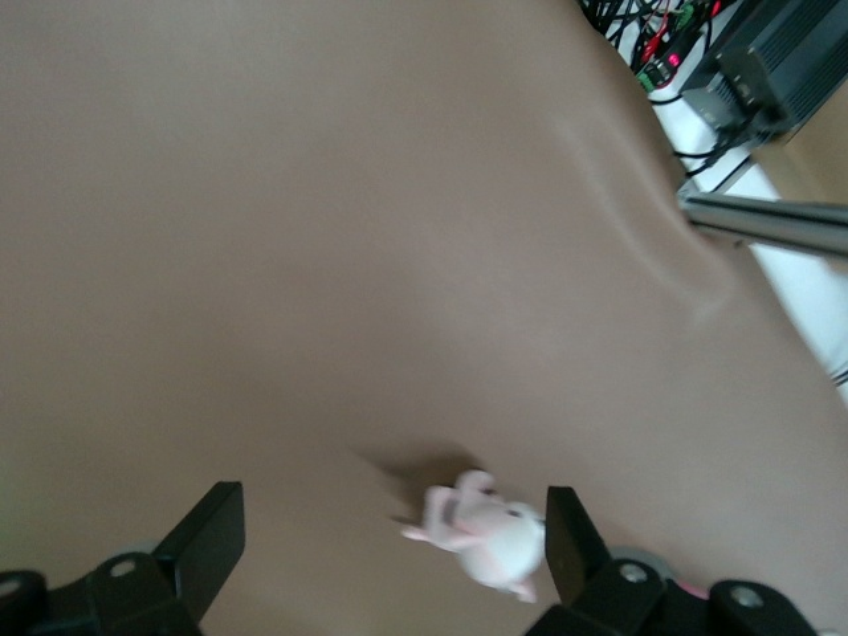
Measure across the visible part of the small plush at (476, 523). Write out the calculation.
True span ≈ 17.2 cm
Edges: (427, 492), (538, 562)
Span in the image = √((538 - 427)² + (562 - 492)²) = 131 px
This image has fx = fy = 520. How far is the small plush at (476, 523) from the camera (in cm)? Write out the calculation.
Depth = focal length · true span / span in the image = 520 · 17.2 / 131 = 68.3 cm
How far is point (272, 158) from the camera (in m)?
0.547
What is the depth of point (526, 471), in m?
0.764
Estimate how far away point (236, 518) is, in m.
0.150
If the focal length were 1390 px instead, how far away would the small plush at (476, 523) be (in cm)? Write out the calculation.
Depth = focal length · true span / span in the image = 1390 · 17.2 / 131 = 182.5 cm
